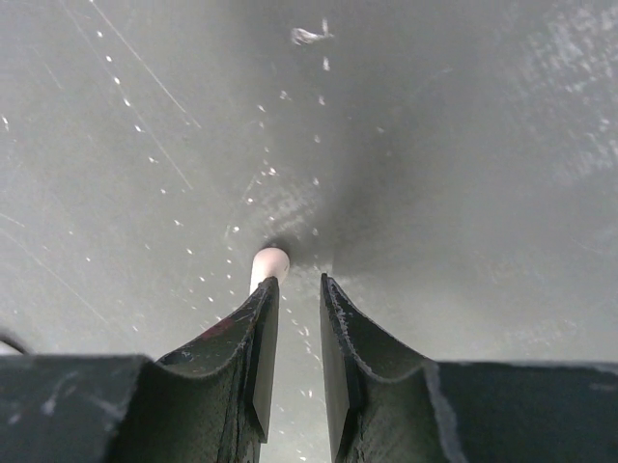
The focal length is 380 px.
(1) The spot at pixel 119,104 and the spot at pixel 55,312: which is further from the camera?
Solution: The spot at pixel 55,312 is farther.
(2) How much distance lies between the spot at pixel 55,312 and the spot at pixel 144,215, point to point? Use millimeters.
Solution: Roughly 123 mm.
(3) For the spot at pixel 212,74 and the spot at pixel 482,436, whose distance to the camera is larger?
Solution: Farther: the spot at pixel 212,74
